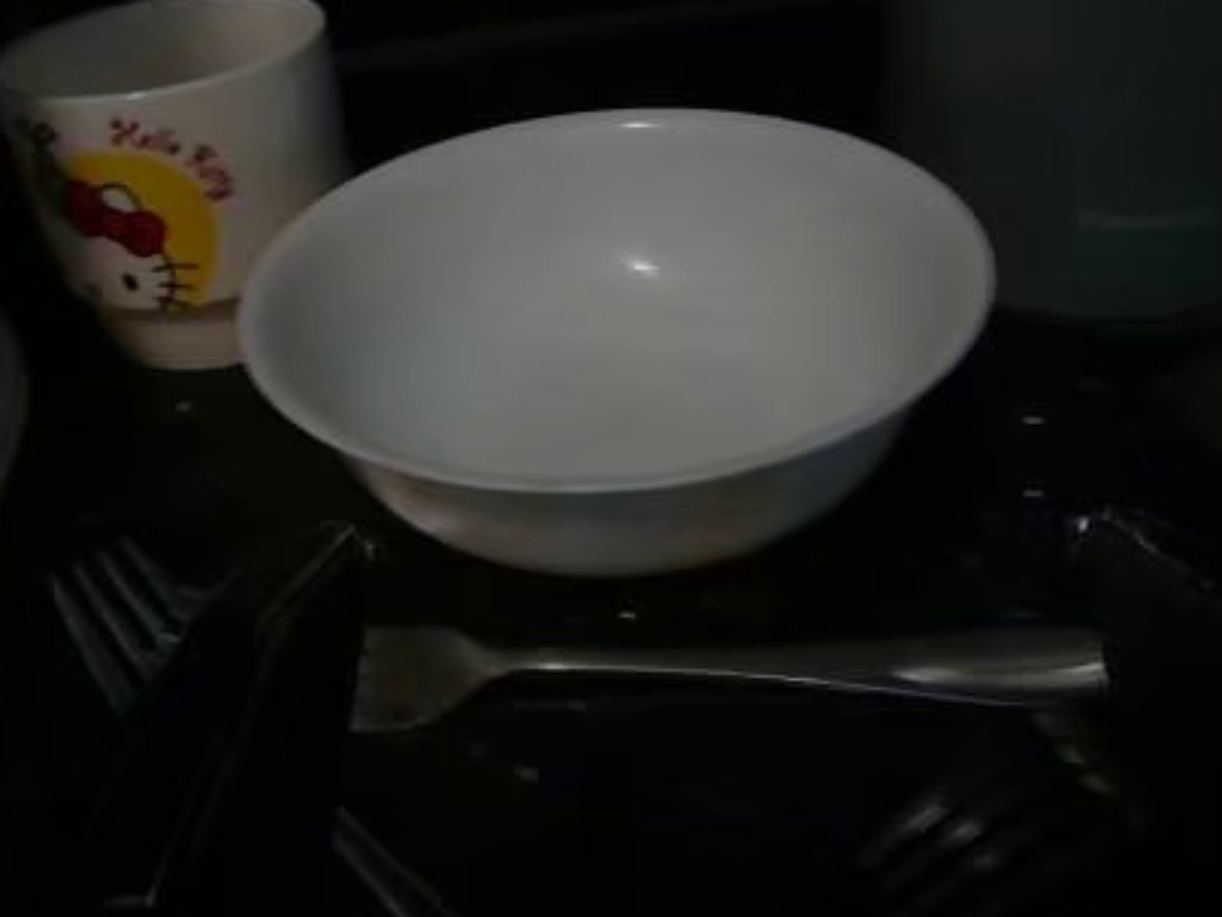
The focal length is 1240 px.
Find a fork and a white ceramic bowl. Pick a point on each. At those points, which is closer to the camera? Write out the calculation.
Fork: at (424, 673), depth ~ 23.5 cm
White ceramic bowl: at (606, 343), depth ~ 30.5 cm
Comparison: 23.5 < 30.5
Closer to the camera: fork
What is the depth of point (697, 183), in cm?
31.4
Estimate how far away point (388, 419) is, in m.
0.272
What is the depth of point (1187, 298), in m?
0.319
